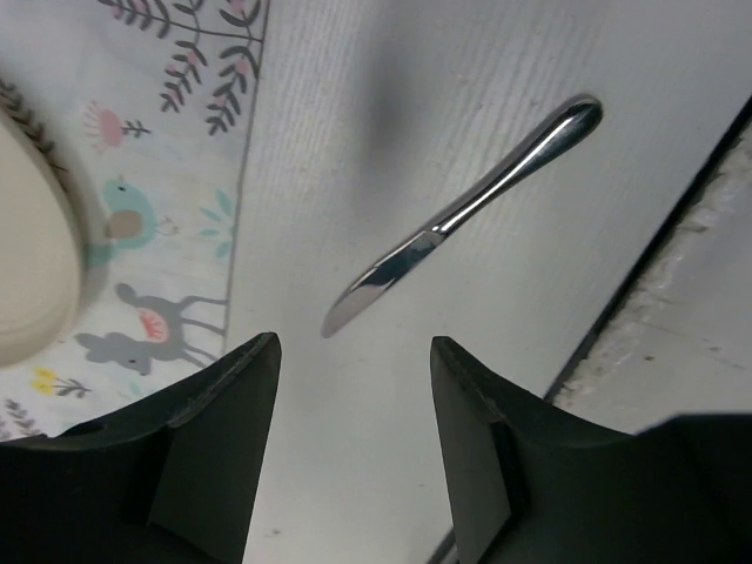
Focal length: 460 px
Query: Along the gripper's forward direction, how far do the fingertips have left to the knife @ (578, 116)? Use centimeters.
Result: 10.8
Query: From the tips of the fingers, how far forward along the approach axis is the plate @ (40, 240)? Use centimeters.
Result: 9.4
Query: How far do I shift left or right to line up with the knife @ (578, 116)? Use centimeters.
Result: 9.8 to the right
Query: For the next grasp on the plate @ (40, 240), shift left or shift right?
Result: left
